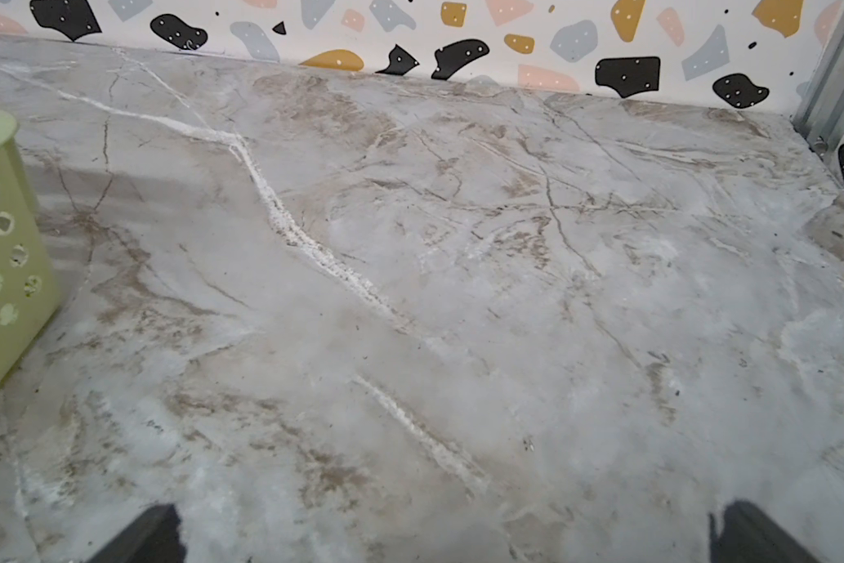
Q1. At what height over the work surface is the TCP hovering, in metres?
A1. 0.097 metres

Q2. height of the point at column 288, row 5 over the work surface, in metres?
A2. 0.029 metres

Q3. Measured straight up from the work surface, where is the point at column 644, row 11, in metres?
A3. 0.053 metres

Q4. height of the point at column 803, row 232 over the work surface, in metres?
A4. 0.000 metres

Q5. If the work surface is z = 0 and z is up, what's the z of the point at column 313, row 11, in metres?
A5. 0.026 metres

